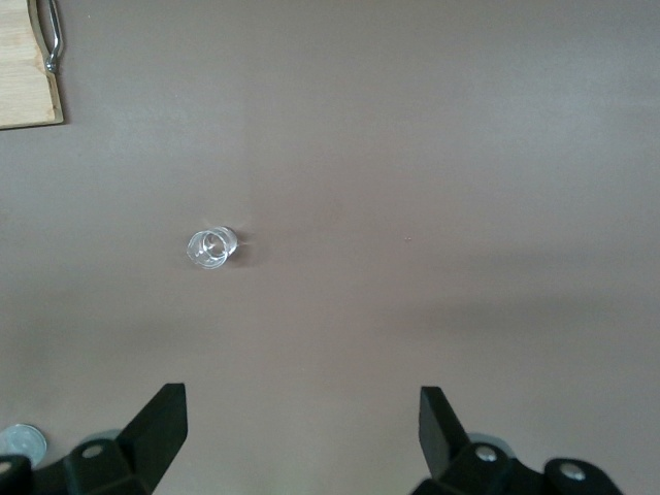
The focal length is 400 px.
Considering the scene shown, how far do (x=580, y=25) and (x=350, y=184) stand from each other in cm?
34.5

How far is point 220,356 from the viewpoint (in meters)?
0.584

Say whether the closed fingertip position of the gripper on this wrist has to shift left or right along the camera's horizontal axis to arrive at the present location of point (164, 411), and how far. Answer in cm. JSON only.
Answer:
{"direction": "left", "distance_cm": 4.4}

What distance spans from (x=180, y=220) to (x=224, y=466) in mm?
390

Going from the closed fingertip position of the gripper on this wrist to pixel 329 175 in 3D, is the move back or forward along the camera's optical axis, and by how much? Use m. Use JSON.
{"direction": "forward", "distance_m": 0.367}

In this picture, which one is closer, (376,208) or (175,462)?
(376,208)

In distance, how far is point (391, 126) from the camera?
20.37 inches

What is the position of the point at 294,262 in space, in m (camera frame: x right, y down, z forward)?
(-0.053, 0.018, 0.555)

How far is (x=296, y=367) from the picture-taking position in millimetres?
586

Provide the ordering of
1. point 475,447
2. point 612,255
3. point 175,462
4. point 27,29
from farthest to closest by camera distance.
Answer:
point 175,462
point 612,255
point 27,29
point 475,447

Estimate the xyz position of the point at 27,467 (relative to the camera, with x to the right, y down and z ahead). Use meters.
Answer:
(-0.076, 0.054, 0.098)

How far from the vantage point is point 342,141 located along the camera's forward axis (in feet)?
1.712

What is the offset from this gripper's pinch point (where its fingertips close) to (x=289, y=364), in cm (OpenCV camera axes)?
(-5.3, 10.9, 42.1)

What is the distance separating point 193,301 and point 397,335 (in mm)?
296

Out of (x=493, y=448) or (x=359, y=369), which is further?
(x=359, y=369)

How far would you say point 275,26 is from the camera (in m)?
0.495

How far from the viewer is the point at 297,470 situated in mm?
621

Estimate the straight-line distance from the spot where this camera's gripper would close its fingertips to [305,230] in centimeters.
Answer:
39.2

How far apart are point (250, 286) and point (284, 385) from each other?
15.9 cm

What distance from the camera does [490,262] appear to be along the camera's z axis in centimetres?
55.2

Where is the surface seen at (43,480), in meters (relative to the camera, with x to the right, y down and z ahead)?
(-0.072, 0.058, 0.099)

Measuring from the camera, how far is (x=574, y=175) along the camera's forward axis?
1.731ft

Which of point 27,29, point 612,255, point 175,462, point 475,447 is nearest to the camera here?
point 475,447

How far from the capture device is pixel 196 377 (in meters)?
0.591

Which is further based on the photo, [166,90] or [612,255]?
[612,255]

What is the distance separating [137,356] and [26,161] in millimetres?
307

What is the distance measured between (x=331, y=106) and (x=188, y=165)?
20.5 cm
